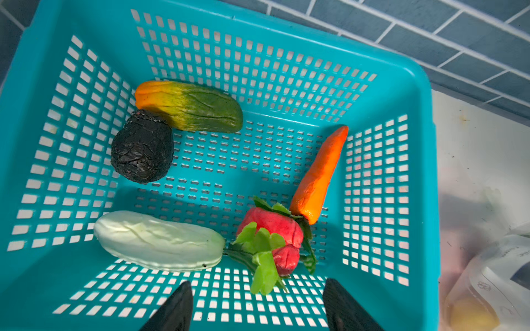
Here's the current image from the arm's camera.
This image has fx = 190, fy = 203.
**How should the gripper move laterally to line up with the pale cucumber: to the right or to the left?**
Left.

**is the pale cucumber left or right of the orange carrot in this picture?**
Left.

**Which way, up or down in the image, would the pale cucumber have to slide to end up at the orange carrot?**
Up.

